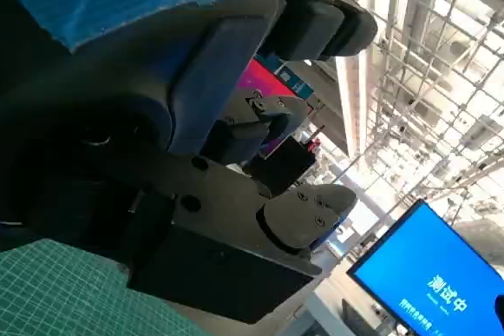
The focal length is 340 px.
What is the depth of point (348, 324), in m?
0.954
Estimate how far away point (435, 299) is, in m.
1.040
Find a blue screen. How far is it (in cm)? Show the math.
Location: (440, 298)
Edge pixels: (410, 329), (480, 257)
Size in pixels = √((480 - 410)² + (329 - 257)²) = 100 px
True size ≈ 31.6 cm
Depth = focal length · true size / size in pixels = 340 · 31.6 / 100 = 107.4 cm
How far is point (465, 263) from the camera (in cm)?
105.5
